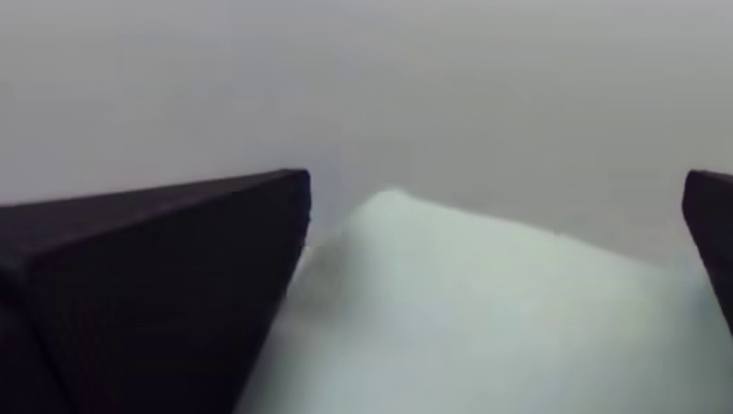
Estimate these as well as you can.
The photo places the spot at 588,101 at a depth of twenty-six centimetres.
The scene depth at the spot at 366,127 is twenty-five centimetres.
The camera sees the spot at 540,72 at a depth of twenty-five centimetres.
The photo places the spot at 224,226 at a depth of eight centimetres.
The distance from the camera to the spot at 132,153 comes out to twenty-four centimetres.
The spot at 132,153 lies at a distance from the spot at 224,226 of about eighteen centimetres.
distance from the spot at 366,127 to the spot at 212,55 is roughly seven centimetres
